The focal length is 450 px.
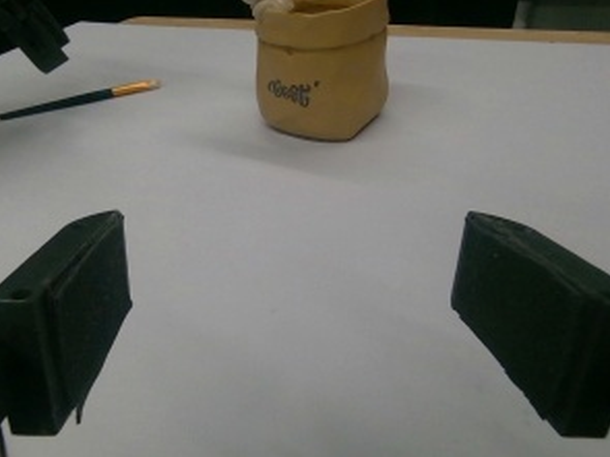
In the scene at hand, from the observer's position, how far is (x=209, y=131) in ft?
1.03

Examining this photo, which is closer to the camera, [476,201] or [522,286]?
[522,286]

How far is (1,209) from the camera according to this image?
26.1cm

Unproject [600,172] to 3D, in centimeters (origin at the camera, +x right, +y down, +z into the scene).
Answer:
(14.4, -2.7, 23.7)

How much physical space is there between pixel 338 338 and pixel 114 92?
32.1cm

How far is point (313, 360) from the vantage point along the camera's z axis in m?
0.17

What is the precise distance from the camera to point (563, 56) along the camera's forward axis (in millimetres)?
352

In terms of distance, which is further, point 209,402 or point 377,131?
point 377,131

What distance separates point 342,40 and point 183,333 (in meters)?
0.17

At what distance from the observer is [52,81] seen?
1.414 feet

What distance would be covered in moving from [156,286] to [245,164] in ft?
0.34

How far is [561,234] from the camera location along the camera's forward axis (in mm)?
205

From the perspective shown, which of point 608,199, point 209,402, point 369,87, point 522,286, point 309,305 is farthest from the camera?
point 369,87

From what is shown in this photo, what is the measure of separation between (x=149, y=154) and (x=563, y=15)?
154.3 centimetres

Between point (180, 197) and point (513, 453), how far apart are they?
7.65 inches

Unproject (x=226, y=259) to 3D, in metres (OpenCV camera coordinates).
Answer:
(-0.037, 0.015, 0.210)

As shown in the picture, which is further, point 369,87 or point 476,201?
point 369,87

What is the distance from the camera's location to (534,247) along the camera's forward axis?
0.285 feet

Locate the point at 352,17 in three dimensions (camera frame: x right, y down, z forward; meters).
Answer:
(0.024, -0.110, 0.237)

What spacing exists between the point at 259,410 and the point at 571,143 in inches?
8.69

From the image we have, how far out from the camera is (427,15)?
1617mm

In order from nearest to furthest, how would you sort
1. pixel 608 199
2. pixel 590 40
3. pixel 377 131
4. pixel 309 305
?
pixel 309 305 < pixel 608 199 < pixel 377 131 < pixel 590 40

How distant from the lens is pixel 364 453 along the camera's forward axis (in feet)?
0.46
